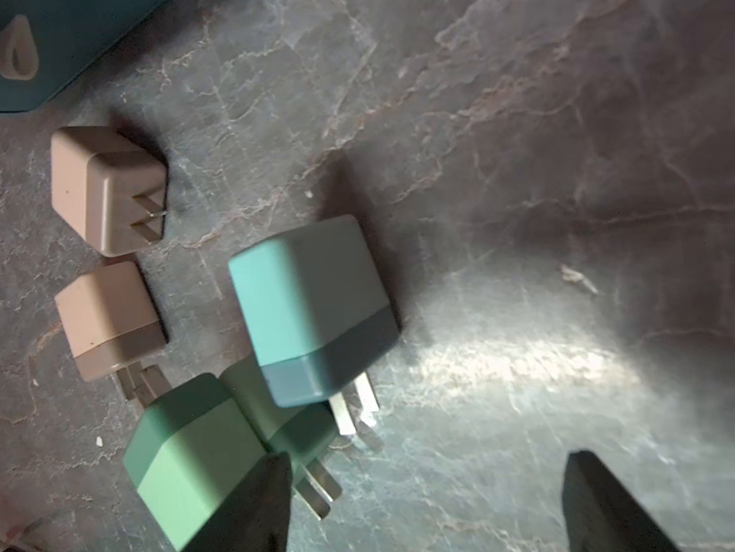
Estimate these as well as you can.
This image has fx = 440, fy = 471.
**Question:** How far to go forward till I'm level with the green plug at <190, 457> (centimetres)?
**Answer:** 3.5

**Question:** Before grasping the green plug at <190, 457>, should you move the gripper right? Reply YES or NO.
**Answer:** NO

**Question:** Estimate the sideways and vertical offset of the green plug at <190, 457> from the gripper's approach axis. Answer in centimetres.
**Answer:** left: 7.7, down: 3.9

